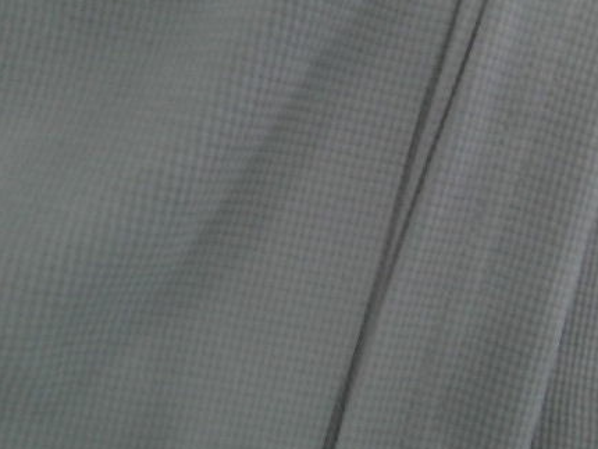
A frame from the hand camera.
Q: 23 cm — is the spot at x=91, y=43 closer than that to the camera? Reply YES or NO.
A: YES.
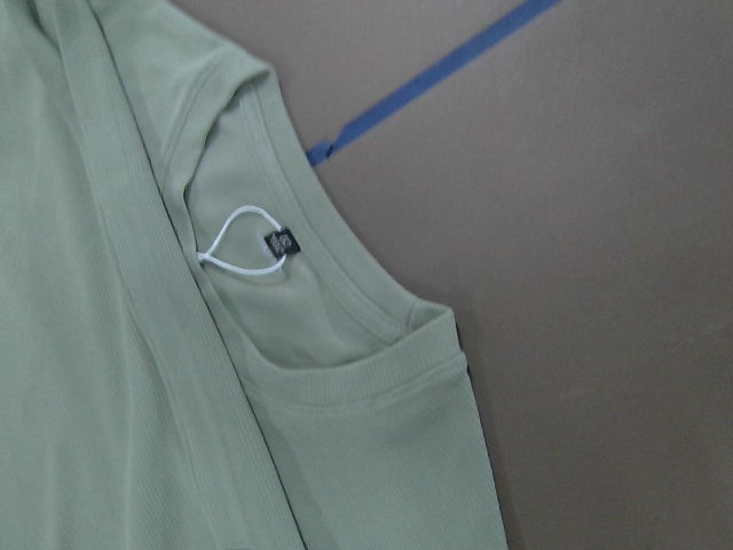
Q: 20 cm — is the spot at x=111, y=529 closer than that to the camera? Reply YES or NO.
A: NO.
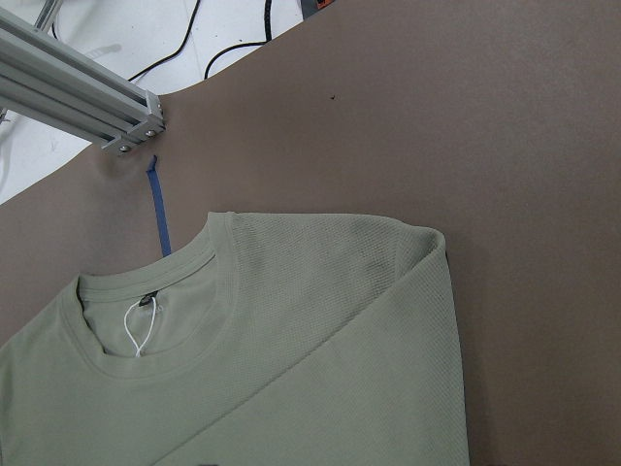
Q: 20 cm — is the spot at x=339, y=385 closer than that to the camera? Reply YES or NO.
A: NO.
